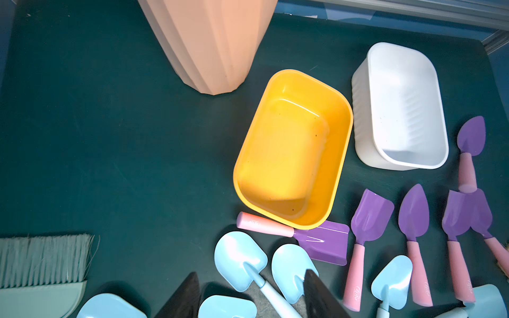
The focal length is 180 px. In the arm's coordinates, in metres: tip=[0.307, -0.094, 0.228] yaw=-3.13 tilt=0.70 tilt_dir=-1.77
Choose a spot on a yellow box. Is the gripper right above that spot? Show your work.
Yellow box: at (289, 166)
Going straight down, the gripper lands at: (230, 227)
Error right in the image ~ 0.109 m
Error up in the image ~ 0.102 m
Image right, in the arm's axes = (cos(yaw), sin(yaw)) = (cos(-3.13), sin(-3.13)) = (-1.000, -0.012)
Image up, in the arm's axes = (-sin(yaw), cos(yaw)) = (0.012, -1.000)
Move = error right * image right + error up * image up = 0.109 * (-1.000, -0.012) + 0.102 * (0.012, -1.000) = (-0.108, -0.103) m
Target = tip + move = (0.307, -0.094) + (-0.108, -0.103) = (0.199, -0.197) m
Distance to move = sqrt((-0.108)**2 + (-0.103)**2) = 0.149 m
Lined up (within 0.02 m)? 0.149 >= 0.02, so no
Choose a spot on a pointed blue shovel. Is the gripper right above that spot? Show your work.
Pointed blue shovel: at (389, 286)
Going straight down, the gripper lands at: (230, 227)
Error right in the image ~ 0.294 m
Error up in the image ~ -0.105 m
Image right, in the arm's axes = (cos(yaw), sin(yaw)) = (cos(-3.13), sin(-3.13)) = (-1.000, -0.012)
Image up, in the arm's axes = (-sin(yaw), cos(yaw)) = (0.012, -1.000)
Move = error right * image right + error up * image up = 0.294 * (-1.000, -0.012) + (-0.105) * (0.012, -1.000) = (-0.295, 0.101) m
Target = tip + move = (0.307, -0.094) + (-0.295, 0.101) = (0.012, 0.007) m
Distance to move = sqrt((-0.295)**2 + 0.101**2) = 0.312 m
Lined up (within 0.02 m)? 0.312 >= 0.02, so no
